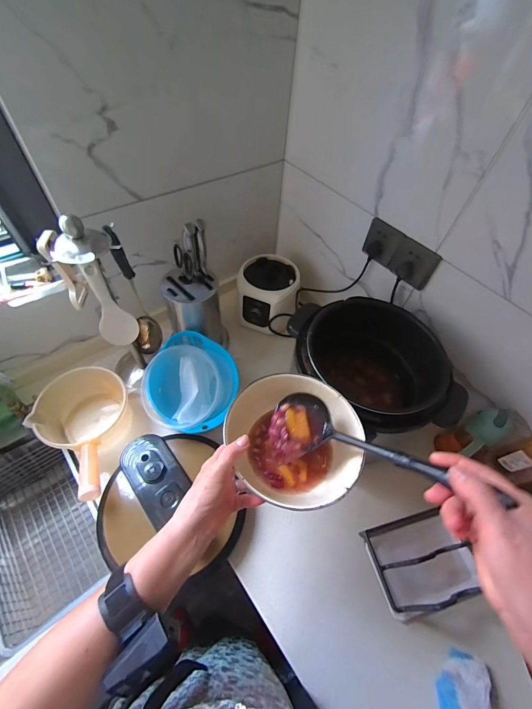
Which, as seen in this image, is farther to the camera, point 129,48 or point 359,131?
point 359,131

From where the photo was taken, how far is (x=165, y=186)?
66.4 centimetres

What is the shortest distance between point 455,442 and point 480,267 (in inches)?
15.06

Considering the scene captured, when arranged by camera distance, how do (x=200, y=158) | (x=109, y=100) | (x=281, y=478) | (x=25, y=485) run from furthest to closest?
(x=25, y=485), (x=200, y=158), (x=109, y=100), (x=281, y=478)

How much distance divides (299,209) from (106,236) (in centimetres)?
55.7

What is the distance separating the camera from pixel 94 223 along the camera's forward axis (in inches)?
24.13

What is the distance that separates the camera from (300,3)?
0.59 meters

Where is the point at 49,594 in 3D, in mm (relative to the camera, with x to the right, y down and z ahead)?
(-483, 537, 680)

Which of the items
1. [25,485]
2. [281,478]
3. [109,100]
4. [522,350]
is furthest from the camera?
[25,485]

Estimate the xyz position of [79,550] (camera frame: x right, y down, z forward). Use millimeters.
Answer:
(-450, 474, 734)

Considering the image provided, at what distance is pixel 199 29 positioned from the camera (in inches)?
21.00

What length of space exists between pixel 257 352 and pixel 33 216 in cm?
59.3

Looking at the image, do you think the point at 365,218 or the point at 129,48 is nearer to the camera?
the point at 129,48

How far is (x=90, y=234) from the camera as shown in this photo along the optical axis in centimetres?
50.0

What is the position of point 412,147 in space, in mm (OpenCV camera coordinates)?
(268, -379, 557)

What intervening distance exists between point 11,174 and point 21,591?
84.9 cm

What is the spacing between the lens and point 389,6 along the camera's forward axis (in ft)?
1.59

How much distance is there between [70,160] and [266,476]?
0.62 m

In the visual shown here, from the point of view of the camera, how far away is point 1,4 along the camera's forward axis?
1.248 feet

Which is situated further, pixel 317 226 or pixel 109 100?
pixel 317 226

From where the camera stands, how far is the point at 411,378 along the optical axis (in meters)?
0.66

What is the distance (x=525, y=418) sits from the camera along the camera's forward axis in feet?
2.05

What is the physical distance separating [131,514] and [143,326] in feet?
1.35
